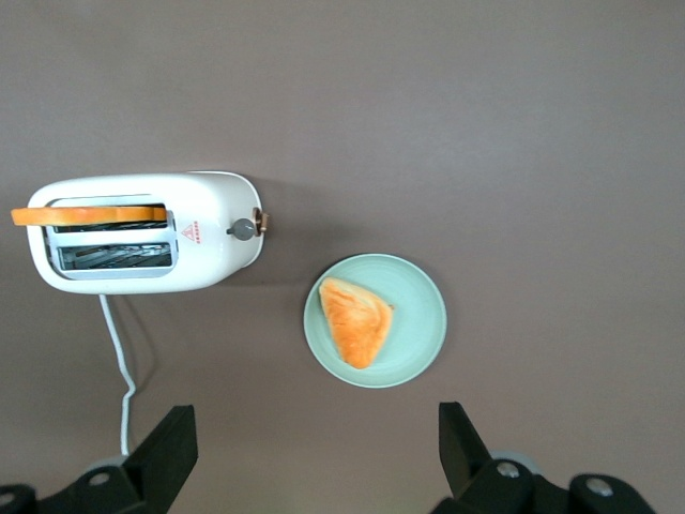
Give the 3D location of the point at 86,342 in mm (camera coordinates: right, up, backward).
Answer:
(-409, -132, -639)

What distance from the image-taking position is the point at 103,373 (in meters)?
0.647

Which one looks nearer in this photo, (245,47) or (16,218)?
(16,218)

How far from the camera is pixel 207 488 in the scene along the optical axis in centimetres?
67.4

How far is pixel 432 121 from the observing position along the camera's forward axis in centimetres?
54.9

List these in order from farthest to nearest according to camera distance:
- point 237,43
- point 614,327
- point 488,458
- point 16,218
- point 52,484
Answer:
point 52,484
point 614,327
point 237,43
point 16,218
point 488,458

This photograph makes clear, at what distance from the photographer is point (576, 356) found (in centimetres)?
59.5

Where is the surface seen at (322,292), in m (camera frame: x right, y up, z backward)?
(-0.034, -0.048, -0.565)

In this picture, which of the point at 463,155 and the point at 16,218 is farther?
the point at 463,155

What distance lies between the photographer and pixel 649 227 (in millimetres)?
556

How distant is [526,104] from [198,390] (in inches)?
24.80

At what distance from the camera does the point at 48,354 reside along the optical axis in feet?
2.125

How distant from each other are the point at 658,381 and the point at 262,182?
2.100 ft

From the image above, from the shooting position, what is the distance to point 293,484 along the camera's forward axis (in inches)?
26.09

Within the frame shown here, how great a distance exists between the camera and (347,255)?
58.9 cm

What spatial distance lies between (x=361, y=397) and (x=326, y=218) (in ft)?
0.907

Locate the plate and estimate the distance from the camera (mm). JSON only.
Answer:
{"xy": [412, 354], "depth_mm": 600}

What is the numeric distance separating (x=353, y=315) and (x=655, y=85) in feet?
1.607
